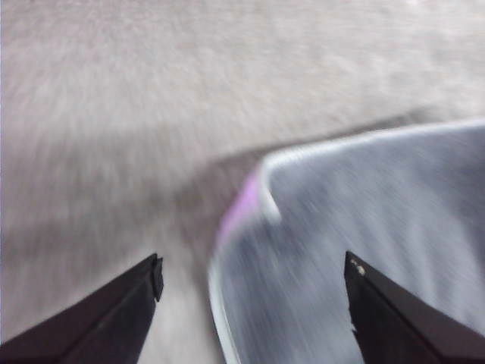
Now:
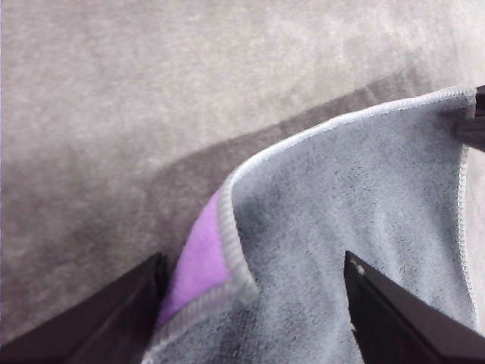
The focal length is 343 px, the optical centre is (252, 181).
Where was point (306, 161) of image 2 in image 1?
[349, 168]
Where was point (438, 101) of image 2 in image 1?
[472, 128]
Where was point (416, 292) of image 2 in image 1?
[450, 303]
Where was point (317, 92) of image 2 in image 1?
[361, 114]
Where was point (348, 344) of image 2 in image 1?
hidden
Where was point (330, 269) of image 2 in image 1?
hidden
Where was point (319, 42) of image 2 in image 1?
[364, 73]
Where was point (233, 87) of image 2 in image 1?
[292, 104]
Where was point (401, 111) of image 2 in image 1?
[438, 137]
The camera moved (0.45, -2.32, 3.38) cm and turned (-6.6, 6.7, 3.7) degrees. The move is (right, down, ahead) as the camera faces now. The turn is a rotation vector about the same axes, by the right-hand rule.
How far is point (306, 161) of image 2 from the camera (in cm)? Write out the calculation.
Same point in image 1: (349, 168)
Lens distortion: small
With the camera's turn undone = (349, 168) rotated by (6.6, -6.7, -3.7) degrees = (305, 124)
Shift in y = 124 - 161 = -37 px
Pixels from centre = 124 - 181 = -57 px
Depth = (focal length * move down - pixels from centre * move ahead) / shift = (343 * (-2.32) - (-57) * 3.38) / (-37) = (-795.76 - (-192.66)) / (-37) = -603.1 / (-37) = 16.3 cm
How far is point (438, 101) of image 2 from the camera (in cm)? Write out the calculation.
Same point in image 1: (472, 128)
Lens distortion: small
With the camera's turn undone = (472, 128) rotated by (6.6, -6.7, -3.7) degrees = (419, 79)
Shift in y = 79 - 101 = -22 px
Pixels from centre = 79 - 181 = -102 px
Depth = (focal length * move down - pixels from centre * move ahead) / shift = (343 * (-2.32) - (-102) * 3.38) / (-22) = (-795.76 - (-344.76)) / (-22) = -451 / (-22) = 20.5 cm
